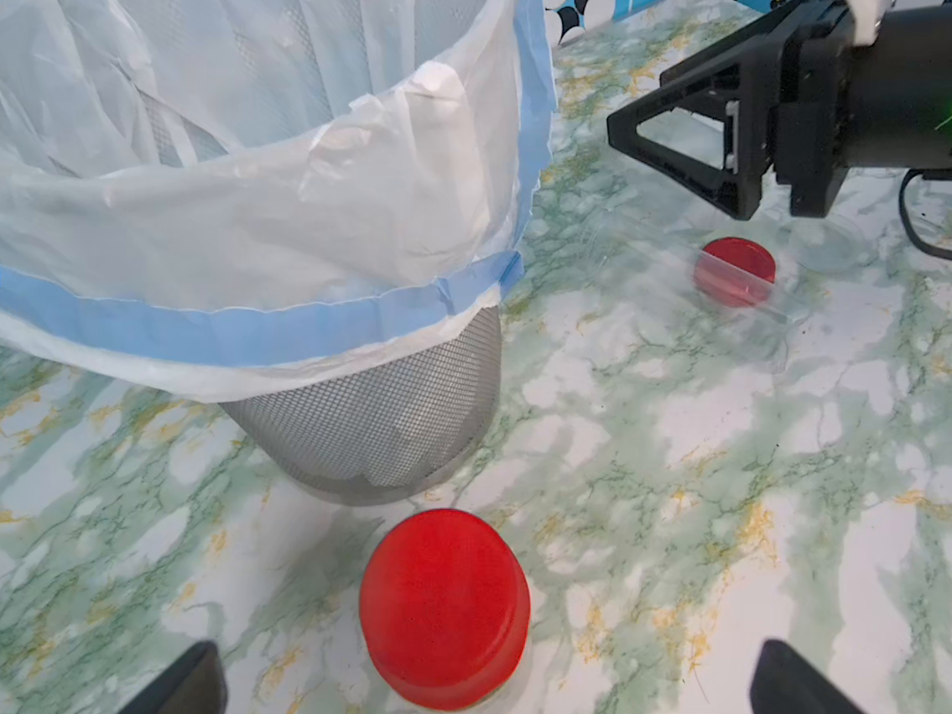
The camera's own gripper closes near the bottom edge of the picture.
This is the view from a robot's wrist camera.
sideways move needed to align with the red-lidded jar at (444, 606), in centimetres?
1.2 centimetres left
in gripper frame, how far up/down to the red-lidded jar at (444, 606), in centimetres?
10.1 centimetres down
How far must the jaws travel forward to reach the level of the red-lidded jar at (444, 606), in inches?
3.9 inches
